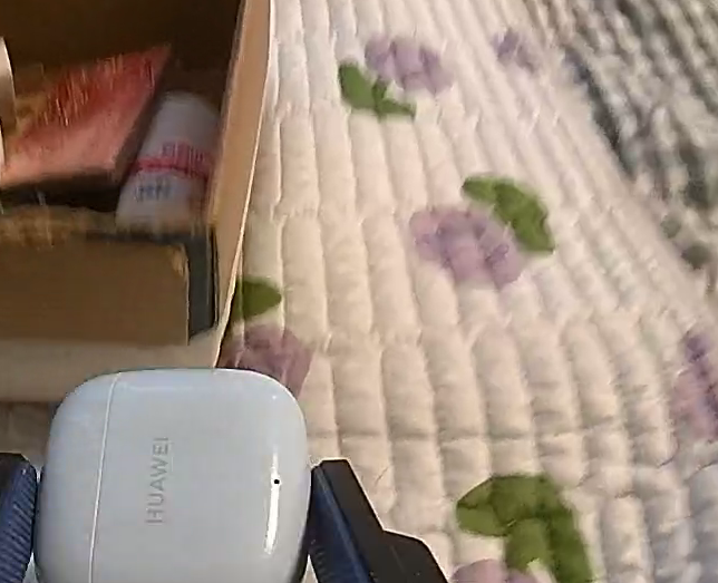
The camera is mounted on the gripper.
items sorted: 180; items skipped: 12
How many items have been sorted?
180 items
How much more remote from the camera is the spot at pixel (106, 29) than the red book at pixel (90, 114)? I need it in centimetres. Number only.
4
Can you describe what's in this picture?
A gripper holds a white Huawei case above a quilted floral cover, next to an open cardboard box with a few items inside.
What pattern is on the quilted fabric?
Purple flowers with green leaves
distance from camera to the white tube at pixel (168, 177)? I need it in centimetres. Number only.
23
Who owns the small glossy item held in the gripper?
The photo can't show who owns it.
